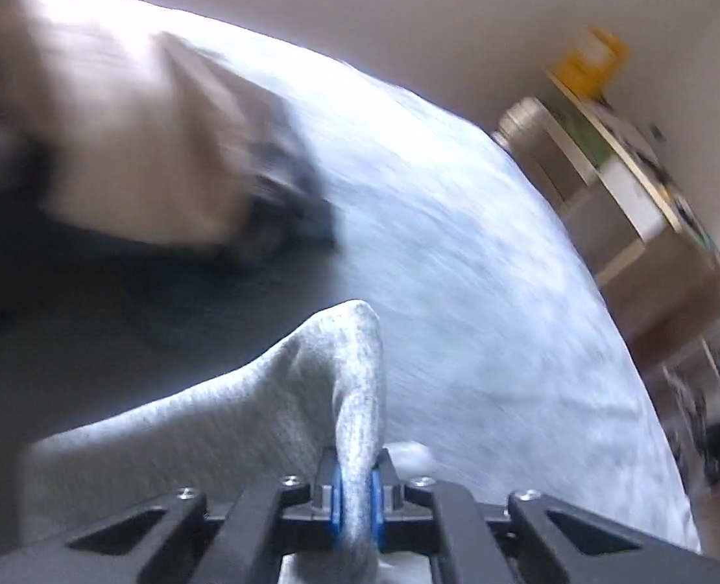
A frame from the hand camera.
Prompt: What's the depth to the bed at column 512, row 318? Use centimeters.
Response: Approx. 59.9 cm

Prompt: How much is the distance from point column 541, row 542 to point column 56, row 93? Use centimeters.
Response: Approx. 27.0 cm

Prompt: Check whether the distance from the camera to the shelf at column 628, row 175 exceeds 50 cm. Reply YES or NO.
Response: YES

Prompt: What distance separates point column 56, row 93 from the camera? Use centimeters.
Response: Approx. 20.0 cm

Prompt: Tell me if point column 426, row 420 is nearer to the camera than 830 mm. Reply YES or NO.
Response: YES

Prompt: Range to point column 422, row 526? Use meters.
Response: Approx. 0.092 m

